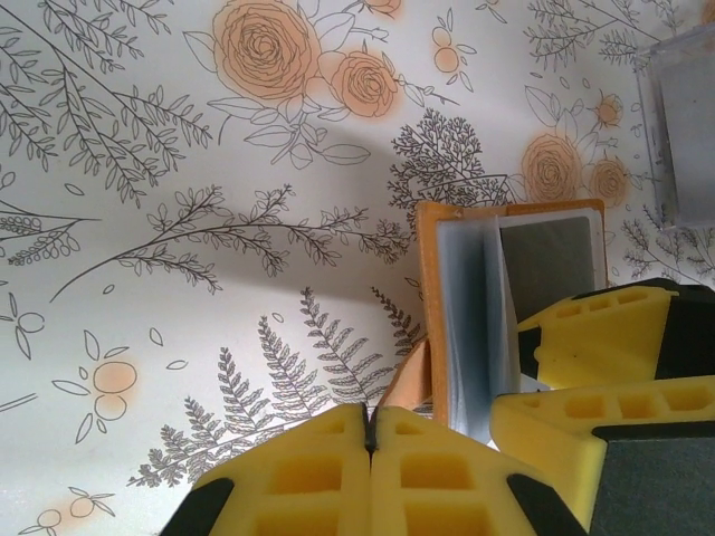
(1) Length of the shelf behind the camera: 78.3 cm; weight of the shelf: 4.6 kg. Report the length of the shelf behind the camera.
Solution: The shelf behind the camera is 78.3 cm long.
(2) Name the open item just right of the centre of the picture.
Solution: A brown card holder with clear sleeves
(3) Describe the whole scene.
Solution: A brown card holder with clear plastic sleeves stands open on a white surface printed with flowers, ferns and leafy branches. Yellow and black gripper jaws reach in from the bottom and the right. Part of a clear, greyish plastic box shows at the upper right.
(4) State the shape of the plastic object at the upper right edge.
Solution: Rectangular
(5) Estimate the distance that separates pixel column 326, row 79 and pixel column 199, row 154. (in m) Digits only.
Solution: 0.058
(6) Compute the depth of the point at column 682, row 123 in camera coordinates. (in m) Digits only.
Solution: 0.235
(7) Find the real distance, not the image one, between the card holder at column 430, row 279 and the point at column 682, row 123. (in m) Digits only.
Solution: 0.202
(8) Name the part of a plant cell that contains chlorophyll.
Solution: The chloroplast
